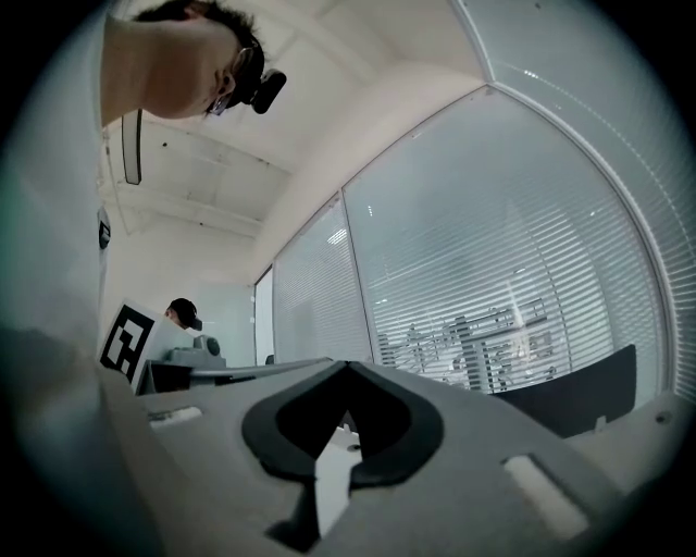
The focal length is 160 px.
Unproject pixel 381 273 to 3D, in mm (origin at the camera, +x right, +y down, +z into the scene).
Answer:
(153, -20, 783)

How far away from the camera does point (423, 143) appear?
689 mm

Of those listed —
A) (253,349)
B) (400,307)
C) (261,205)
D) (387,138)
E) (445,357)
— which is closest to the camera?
(445,357)

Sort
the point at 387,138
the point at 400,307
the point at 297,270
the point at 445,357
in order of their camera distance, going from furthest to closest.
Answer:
1. the point at 297,270
2. the point at 387,138
3. the point at 400,307
4. the point at 445,357

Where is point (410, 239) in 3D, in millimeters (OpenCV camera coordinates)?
(272, -169, 697)

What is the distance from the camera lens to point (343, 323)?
904mm

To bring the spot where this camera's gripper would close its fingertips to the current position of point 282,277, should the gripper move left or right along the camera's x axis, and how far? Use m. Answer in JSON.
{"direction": "left", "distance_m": 0.659}

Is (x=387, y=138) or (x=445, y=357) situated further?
(x=387, y=138)

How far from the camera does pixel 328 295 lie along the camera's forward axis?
1023 mm

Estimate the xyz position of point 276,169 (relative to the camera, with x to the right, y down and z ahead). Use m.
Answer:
(-0.985, -1.471, 1.878)

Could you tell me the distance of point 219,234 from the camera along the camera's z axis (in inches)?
86.47

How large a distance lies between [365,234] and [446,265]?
466 millimetres

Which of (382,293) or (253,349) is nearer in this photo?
(382,293)

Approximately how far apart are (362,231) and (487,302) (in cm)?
69.4

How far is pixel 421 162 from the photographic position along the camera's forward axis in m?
0.69

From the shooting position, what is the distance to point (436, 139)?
63.5 centimetres

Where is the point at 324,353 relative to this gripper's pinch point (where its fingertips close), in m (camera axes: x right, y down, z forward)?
(-0.150, 0.420, 0.865)

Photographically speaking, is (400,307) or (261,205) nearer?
(400,307)

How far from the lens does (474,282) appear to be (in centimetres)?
49.2

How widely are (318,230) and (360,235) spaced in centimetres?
46.1

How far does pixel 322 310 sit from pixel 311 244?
1.776 ft

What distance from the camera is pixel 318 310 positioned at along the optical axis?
42.55 inches

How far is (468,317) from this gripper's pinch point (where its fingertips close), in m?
0.57

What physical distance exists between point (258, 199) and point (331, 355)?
7.994 feet

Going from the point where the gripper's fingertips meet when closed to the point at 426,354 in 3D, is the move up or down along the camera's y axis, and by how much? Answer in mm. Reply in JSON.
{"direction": "down", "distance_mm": 244}

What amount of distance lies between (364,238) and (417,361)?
25.81 inches

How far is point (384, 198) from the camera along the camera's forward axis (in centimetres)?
83.3
